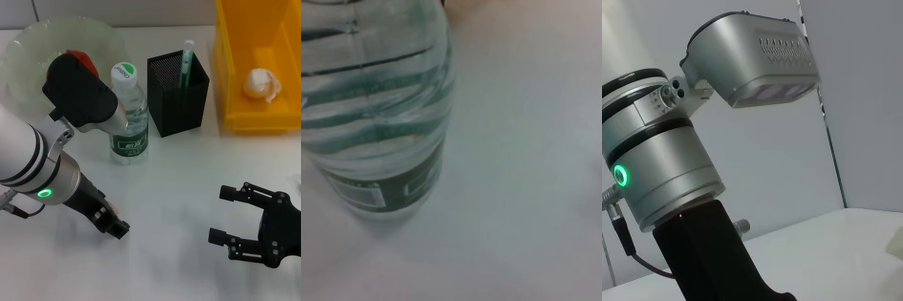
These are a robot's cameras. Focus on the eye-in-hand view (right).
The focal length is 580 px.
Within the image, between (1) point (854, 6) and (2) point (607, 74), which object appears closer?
(2) point (607, 74)

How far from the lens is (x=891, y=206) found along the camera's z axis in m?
0.90

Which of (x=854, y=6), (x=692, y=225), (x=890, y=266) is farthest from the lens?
(x=854, y=6)

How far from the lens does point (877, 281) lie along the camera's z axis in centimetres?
61.7

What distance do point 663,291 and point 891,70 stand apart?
0.43 m

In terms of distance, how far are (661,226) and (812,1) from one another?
0.67 metres

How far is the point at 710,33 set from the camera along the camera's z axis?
345 millimetres

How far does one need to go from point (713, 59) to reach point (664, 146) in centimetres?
6.2

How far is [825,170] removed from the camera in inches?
39.16

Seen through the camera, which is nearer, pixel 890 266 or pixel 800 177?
pixel 890 266

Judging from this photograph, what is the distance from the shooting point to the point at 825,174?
995mm

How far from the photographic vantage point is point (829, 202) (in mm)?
998

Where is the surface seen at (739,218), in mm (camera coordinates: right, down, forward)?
(-22, 110, 935)

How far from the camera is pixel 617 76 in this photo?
0.36 meters

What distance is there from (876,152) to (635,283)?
412 mm

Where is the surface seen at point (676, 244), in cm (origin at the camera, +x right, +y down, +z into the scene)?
(-4.6, 5.7, 35.0)

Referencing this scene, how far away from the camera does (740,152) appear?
937mm

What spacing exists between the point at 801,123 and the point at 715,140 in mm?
154

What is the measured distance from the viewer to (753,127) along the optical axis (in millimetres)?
946

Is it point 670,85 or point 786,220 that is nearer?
point 670,85

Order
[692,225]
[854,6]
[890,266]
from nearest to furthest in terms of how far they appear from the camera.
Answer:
[692,225]
[890,266]
[854,6]

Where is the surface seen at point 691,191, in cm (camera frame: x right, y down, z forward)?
(-3.8, 2.5, 35.3)

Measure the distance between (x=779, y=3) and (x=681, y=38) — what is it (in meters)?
0.18
